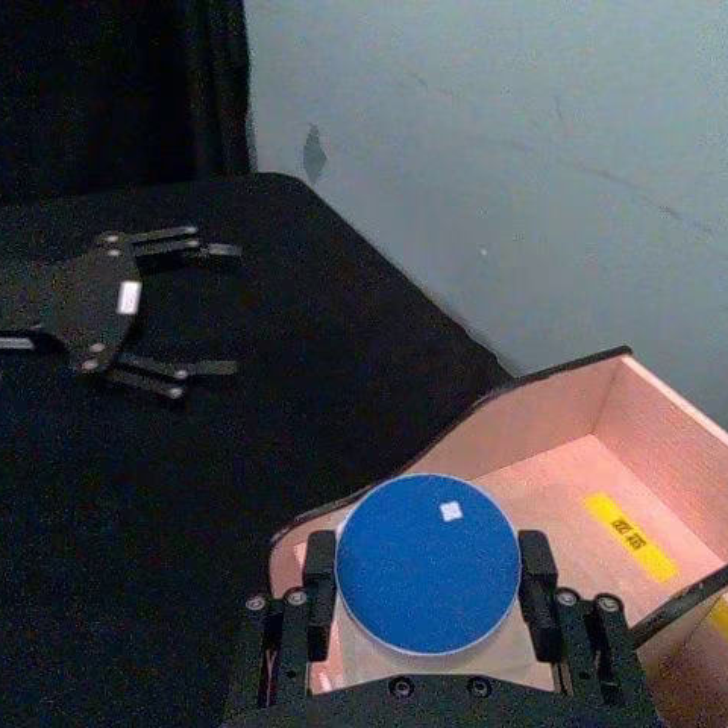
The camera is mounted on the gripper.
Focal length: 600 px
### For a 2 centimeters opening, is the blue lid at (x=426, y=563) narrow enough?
No.

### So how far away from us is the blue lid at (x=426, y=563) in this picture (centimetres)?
15.0 centimeters.

